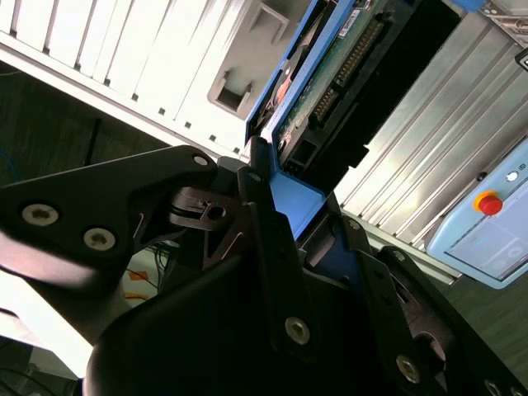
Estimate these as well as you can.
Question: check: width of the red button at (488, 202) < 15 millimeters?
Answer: No.

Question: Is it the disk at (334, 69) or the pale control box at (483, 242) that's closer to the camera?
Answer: That's the disk.

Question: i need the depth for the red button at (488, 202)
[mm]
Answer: I'd estimate 476 millimeters.

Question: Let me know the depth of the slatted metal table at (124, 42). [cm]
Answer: Its depth is about 42 centimeters.

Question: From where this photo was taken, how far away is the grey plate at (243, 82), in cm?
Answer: The grey plate at (243, 82) sits about 43 centimeters away.

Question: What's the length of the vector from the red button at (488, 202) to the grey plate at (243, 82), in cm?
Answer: approx 39 centimeters

